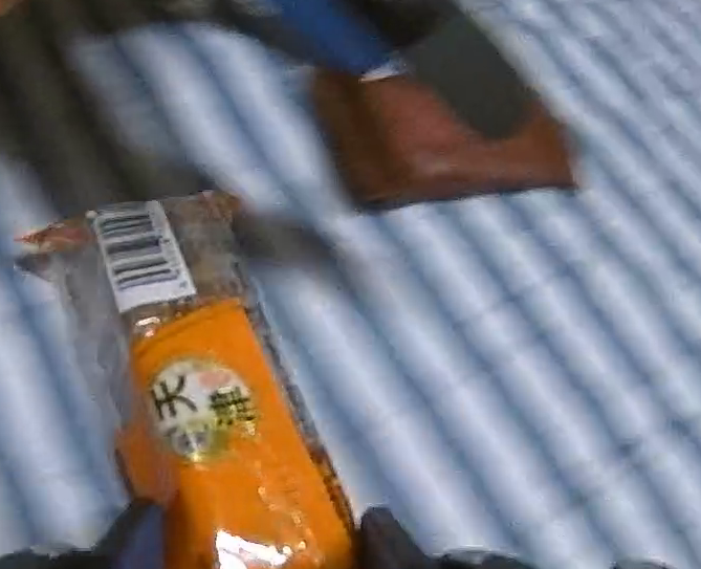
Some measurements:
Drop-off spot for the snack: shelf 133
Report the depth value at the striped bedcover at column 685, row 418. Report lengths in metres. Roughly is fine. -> 0.23 m.
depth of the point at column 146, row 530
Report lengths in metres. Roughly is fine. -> 0.12 m.
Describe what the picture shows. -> A packaged item in an orange and clear wrapper is near the camera above a blue and white striped surface, with a flat reddish-brown object and some blurry dark shapes further back.
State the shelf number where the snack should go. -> The snack should go on shelf 133.
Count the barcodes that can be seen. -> There is one barcode.
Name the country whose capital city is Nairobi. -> Nairobi is the capital of Kenya.
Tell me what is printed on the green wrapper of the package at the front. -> The wrapper is orange, not green, and it has a round pale emblem with dark characters on it.
